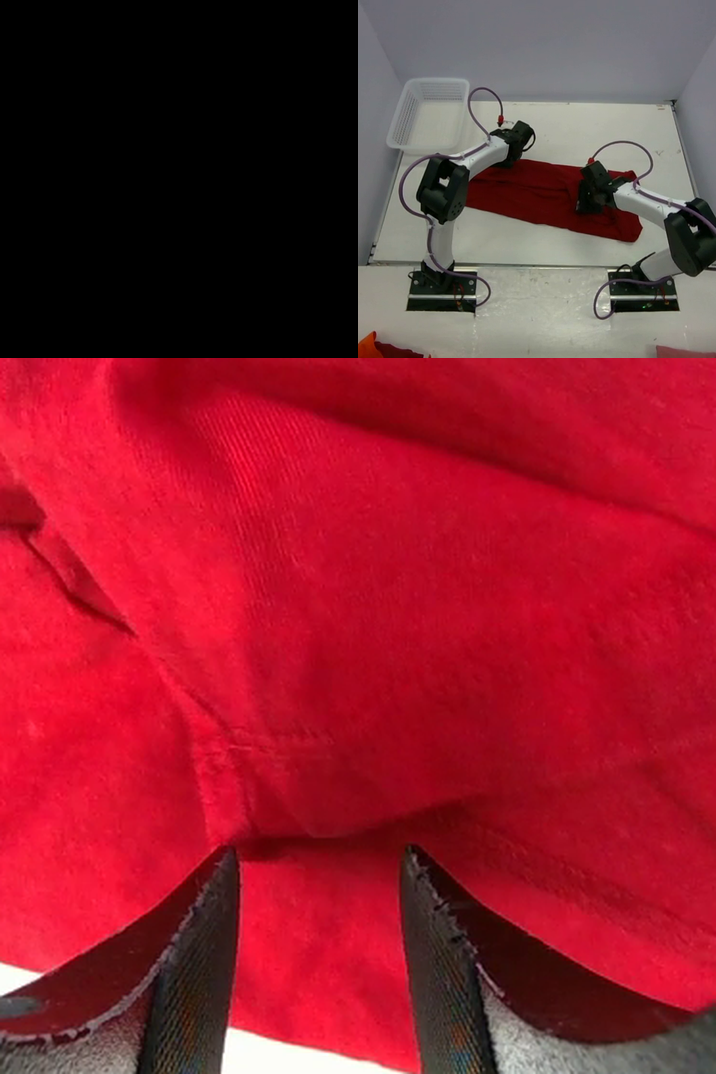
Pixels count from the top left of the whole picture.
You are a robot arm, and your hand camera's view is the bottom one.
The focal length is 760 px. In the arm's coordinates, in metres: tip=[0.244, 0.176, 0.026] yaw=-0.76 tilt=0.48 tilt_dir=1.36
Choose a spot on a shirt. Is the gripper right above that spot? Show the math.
Shirt: at (371, 573)
Where the gripper would land: (327, 836)
Offset right in the picture ≈ 0.010 m
Offset up in the picture ≈ 0.056 m
Picture right, in the arm's axes = (cos(yaw), sin(yaw)) = (cos(-0.76), sin(-0.76)) = (0.725, -0.689)
Picture up, in the arm's axes = (-sin(yaw), cos(yaw)) = (0.689, 0.725)
Move = offset right × picture right + offset up × picture up = 0.010 × (0.725, -0.689) + 0.056 × (0.689, 0.725) = (0.046, 0.034) m
New position = tip + move = (0.244, 0.176) + (0.046, 0.034) = (0.290, 0.210) m
Length of the move = √(0.046² + 0.034²) = 0.057 m
Lined up (within 0.02 m)? 0.057 ≥ 0.02, so no
